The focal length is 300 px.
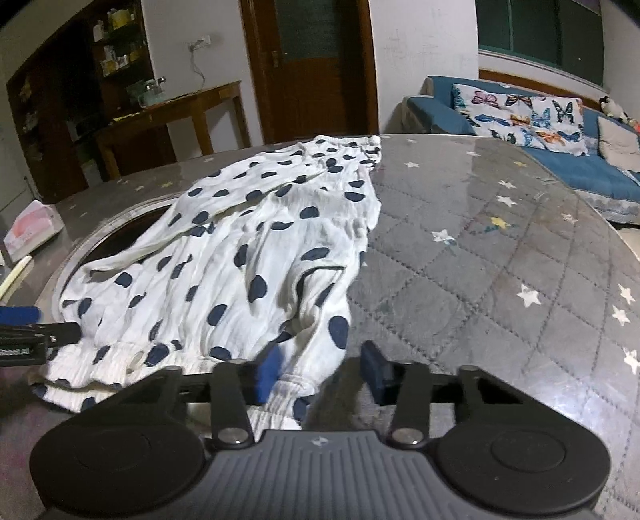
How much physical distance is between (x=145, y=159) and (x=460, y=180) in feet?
8.45

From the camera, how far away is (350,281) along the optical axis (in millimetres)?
186

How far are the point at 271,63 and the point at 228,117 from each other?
54.0 centimetres

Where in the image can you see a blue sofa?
[579,172]

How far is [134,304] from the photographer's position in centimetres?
20.1

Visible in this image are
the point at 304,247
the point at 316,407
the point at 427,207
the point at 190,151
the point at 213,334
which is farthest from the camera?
the point at 190,151

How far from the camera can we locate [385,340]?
0.17m

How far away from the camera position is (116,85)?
1.75 m

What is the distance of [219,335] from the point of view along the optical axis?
0.560 feet

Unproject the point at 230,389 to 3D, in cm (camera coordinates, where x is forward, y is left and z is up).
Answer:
(7.5, 2.6, -3.1)

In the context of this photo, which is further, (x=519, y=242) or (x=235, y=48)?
(x=235, y=48)

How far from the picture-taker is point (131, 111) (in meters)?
1.79

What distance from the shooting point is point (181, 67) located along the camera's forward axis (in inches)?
64.24

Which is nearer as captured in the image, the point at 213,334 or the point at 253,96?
the point at 213,334

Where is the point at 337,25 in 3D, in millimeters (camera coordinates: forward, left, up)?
(1572, -110, 1812)

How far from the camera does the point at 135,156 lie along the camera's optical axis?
6.670 ft

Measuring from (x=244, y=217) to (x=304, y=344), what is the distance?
0.18 m

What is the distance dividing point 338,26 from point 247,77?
772mm
